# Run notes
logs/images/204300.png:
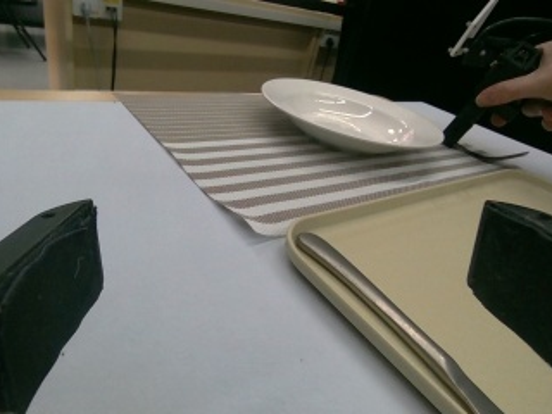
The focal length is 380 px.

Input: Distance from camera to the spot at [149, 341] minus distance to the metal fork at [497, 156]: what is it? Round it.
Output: -0.39 m
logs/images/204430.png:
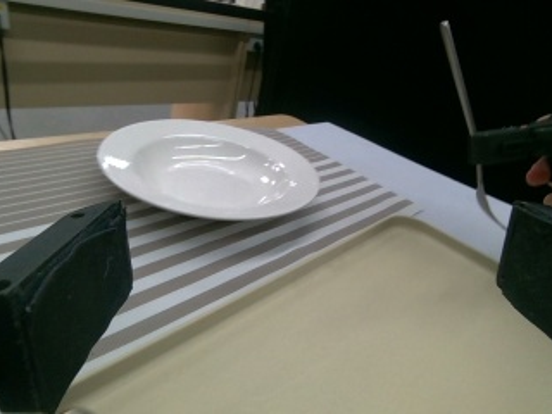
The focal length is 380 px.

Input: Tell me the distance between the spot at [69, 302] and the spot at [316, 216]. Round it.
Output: 0.33 m
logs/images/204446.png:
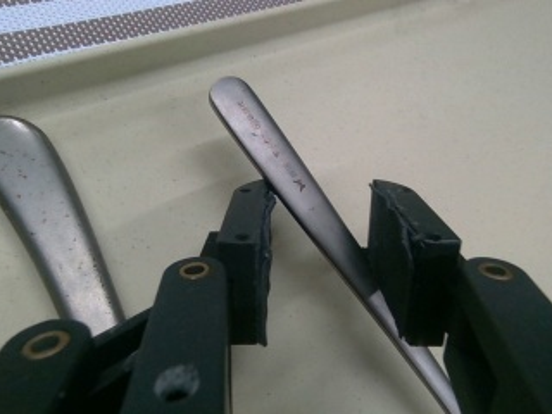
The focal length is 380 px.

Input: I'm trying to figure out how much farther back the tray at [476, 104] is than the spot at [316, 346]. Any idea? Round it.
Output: 0.06 m
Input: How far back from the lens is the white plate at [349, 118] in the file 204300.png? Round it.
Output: 0.51 m
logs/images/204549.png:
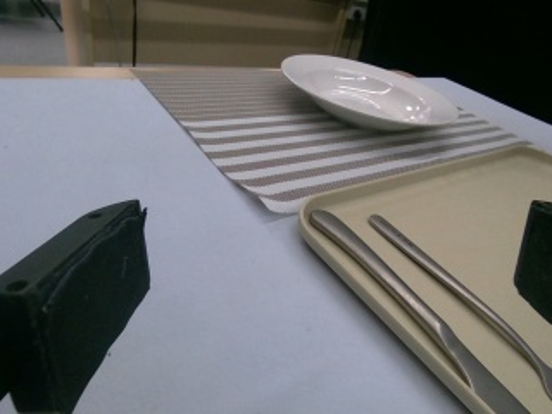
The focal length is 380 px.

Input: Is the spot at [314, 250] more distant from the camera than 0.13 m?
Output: yes
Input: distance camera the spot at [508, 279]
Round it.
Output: 0.24 m
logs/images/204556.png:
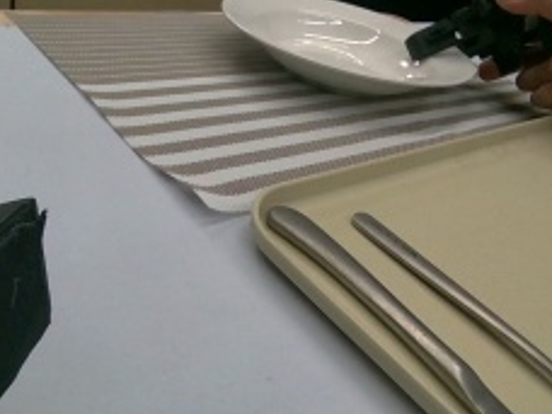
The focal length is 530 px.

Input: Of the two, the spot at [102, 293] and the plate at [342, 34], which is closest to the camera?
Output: the spot at [102, 293]
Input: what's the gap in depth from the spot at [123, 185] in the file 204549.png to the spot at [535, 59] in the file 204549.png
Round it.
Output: 0.76 m
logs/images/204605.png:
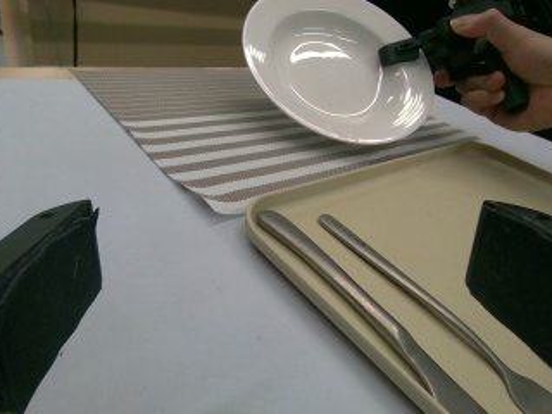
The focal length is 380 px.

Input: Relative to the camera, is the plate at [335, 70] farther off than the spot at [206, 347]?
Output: yes
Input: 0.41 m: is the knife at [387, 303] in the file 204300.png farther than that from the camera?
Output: no
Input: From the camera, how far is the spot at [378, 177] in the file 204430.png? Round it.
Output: 0.53 m
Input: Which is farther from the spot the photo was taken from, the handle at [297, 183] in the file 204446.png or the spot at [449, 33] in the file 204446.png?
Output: the spot at [449, 33] in the file 204446.png
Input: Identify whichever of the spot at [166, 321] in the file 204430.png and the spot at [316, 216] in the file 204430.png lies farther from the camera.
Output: the spot at [316, 216] in the file 204430.png
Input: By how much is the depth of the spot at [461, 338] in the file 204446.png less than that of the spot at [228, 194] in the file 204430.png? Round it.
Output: 0.31 m
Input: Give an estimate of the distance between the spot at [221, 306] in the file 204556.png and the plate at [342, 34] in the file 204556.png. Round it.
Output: 0.38 m
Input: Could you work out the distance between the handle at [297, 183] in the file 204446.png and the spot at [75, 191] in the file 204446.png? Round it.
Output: 0.06 m
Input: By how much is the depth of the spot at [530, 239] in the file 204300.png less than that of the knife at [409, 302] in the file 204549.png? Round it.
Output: 0.11 m
